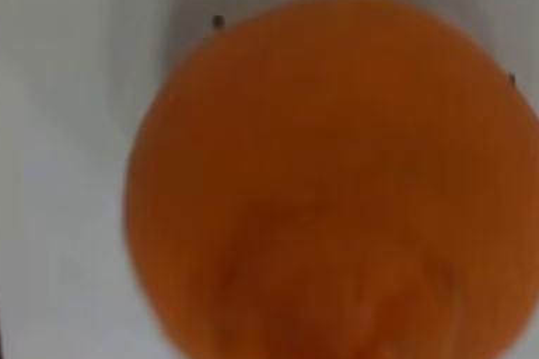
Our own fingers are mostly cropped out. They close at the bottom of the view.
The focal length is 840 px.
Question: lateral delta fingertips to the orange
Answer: Right by 0.4 cm

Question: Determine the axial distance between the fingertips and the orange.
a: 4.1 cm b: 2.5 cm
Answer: b

